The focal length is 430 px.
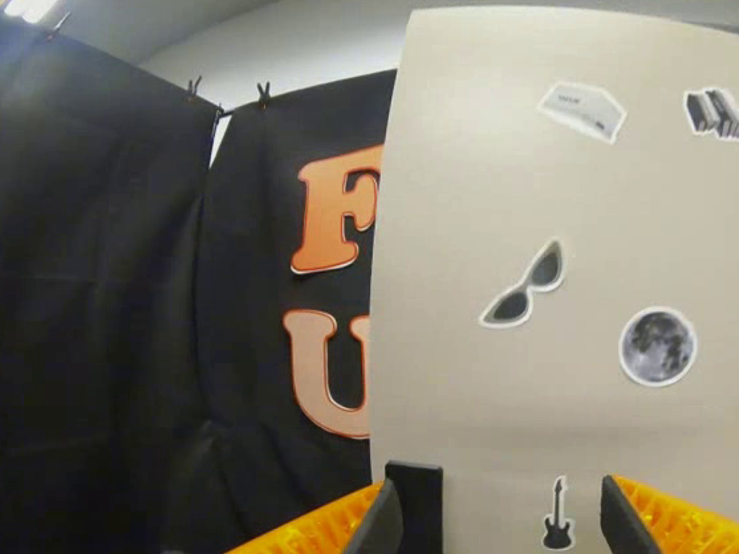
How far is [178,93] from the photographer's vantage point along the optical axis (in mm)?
1015

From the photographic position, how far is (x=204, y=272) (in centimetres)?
103.0

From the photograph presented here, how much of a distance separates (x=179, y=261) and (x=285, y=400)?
0.469 m

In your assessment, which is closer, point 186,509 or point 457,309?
point 457,309

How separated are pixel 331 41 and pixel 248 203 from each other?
0.667 m

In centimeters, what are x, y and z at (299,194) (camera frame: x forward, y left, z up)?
(92.2, 15.9, 20.2)

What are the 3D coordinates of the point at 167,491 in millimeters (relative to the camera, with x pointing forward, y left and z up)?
(882, 558, -571)

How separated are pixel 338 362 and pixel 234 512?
593mm

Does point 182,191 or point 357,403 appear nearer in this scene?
point 357,403

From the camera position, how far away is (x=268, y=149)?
1.000 m

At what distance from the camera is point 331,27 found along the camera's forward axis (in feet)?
3.907

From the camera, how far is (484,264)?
0.199 m

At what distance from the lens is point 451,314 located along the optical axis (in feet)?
0.660

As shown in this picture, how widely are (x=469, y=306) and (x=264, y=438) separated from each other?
880mm

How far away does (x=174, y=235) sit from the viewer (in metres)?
1.016

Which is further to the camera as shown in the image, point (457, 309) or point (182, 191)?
point (182, 191)

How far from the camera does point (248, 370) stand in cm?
94.6

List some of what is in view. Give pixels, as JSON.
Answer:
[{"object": "dark rectangular handle", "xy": [417, 538]}, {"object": "small guitar sticker", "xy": [557, 514]}, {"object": "shoe cabinet door", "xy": [625, 249]}]
